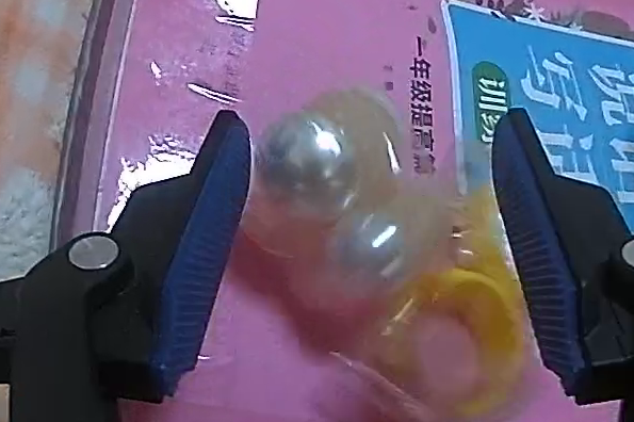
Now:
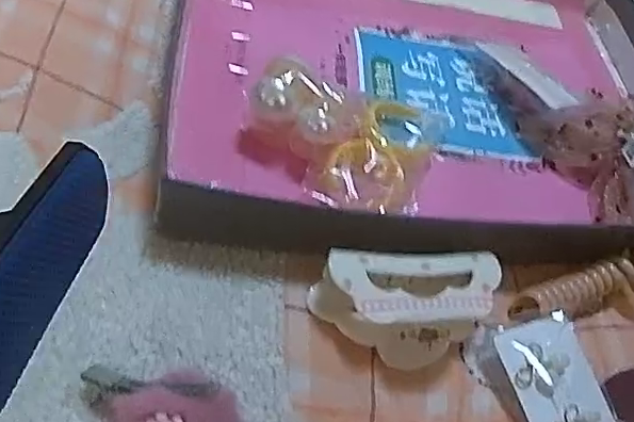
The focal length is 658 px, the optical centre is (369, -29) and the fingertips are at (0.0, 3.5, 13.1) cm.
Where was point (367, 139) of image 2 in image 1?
[481, 277]
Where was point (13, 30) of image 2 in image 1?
out of view
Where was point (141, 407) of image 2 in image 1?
out of view
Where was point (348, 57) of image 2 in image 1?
[435, 63]
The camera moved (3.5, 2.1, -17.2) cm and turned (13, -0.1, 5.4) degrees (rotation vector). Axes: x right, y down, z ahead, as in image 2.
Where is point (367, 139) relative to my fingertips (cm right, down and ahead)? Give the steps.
Same point in image 1: (481, 277)
Lens distortion: large, but it has little effect on this depth
Corrected for the turn = (481, 277) rotated by (-13, 0.1, -5.4) degrees = (539, 469)
Shift in y = 469 - 139 = 330 px
Pixels from centre = 469 - (-29) = 498 px
Depth = (focal length × move down - pixels from centre × move ahead) / shift = (658 × 2.1 - 498 × (-17.2)) / 330 = (1381.8 - (-8565.6)) / 330 = 9947.4 / 330 = 30.1 cm
Right of the camera ≈ -0.1 cm
Down from the camera ≈ 7.9 cm
Offset = (right, down, depth) - fingertips = (-0.1, 7.9, 30.1) - (0.0, 3.5, 13.1) = (-0.1, 4.4, 17.0) cm
Between the fingers? no
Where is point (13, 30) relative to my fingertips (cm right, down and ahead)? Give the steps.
Same point in image 1: out of view, so can't triangulate
Depth ≈ 28.5 cm
Right of the camera ≈ -17.3 cm
Down from the camera ≈ 2.9 cm
Offset = (right, down, depth) - fingertips = (-17.3, 2.9, 28.5) - (0.0, 3.5, 13.1) = (-17.3, -0.6, 15.4) cm
Between the fingers? no
